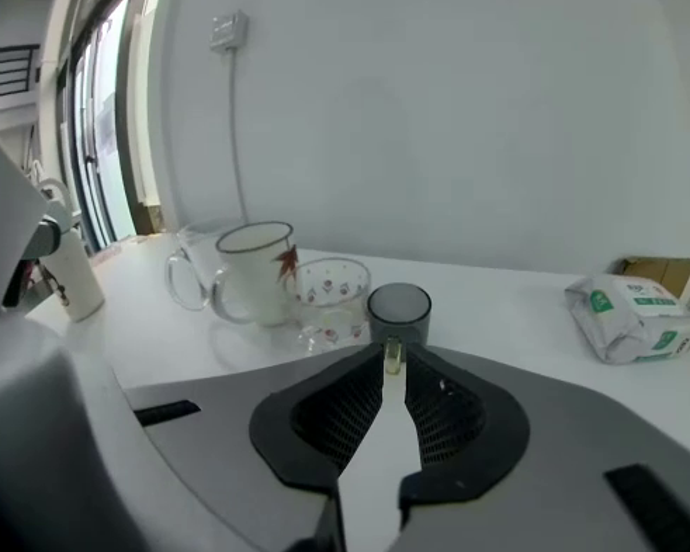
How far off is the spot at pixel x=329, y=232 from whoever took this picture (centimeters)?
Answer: ~49.6 cm
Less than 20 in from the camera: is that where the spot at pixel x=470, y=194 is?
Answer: Yes
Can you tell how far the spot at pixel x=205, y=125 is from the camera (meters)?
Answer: ~0.443 m
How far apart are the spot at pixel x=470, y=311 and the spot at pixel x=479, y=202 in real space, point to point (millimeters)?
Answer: ~269 mm
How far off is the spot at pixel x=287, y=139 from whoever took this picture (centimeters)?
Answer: ~41.1 cm
